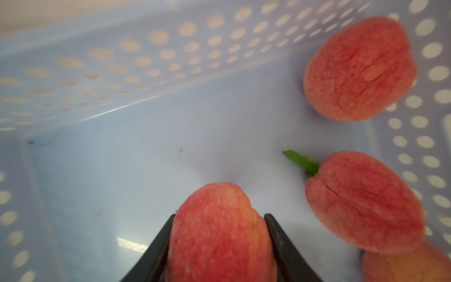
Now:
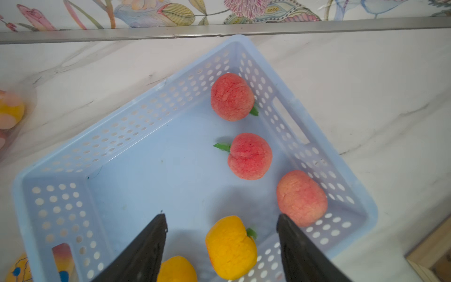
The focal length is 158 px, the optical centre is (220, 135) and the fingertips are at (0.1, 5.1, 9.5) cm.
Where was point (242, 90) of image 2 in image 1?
[414, 69]
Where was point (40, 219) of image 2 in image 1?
out of view
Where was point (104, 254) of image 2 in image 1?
out of view
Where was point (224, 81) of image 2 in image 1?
[385, 33]
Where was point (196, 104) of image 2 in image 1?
[267, 64]
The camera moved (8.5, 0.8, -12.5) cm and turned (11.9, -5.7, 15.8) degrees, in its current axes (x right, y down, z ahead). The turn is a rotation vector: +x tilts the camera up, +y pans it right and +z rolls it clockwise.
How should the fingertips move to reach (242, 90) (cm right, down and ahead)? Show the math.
Same point in image 1: (414, 69)
Lens distortion: small
Without the rotation = (414, 69) rotated by (-11.9, 5.7, -15.8) degrees = (412, 47)
Parallax in x = 412 − 242 = 170 px
Pixels from centre = 412 − 220 = 192 px
Depth = (focal length × move right − pixels from centre × move ahead) / parallax = (158 × 8.5 − 192 × (-12.5)) / 170 = (1343 − (-2400)) / 170 = 3743 / 170 = 22.0 cm
Right of the camera ≈ 3.0 cm
Down from the camera ≈ -5.8 cm
Offset = (right, down, depth) − fingertips = (3.0, -5.8, 22.0) − (0.1, 5.1, 9.5) = (2.9, -10.9, 12.5) cm
Between the fingers? no
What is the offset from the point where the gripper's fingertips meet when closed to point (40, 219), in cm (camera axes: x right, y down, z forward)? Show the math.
Same point in image 1: out of view, so can't triangulate
Estimated depth ≈ 18.8 cm
Right of the camera ≈ -21.5 cm
Down from the camera ≈ 9.4 cm
Offset = (right, down, depth) − fingertips = (-21.5, 9.4, 18.8) − (0.1, 5.1, 9.5) = (-21.6, 4.3, 9.3) cm
Between the fingers? no
